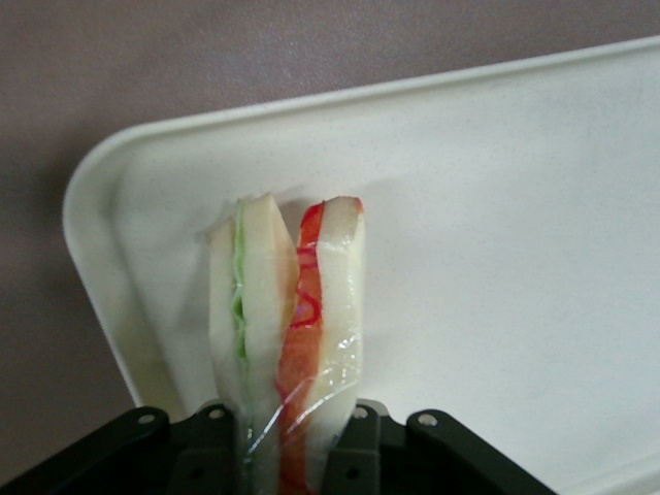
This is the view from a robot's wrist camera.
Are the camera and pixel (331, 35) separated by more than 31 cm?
no
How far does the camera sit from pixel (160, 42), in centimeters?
Around 12.3 cm.
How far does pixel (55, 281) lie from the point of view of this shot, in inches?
Maybe 5.4 in.
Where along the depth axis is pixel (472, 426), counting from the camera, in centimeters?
Estimated at 20.7 cm.
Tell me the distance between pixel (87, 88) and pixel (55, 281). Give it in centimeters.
Close to 6.5 cm.
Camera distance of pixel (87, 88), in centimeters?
Depth: 12.1 cm.
